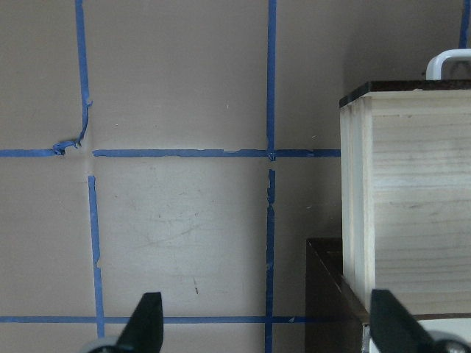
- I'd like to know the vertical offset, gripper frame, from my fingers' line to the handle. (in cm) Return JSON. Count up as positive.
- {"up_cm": 15.1}
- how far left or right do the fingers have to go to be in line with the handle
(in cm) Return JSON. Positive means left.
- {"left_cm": -18.3}
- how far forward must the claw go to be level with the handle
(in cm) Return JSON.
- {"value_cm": 16.6}
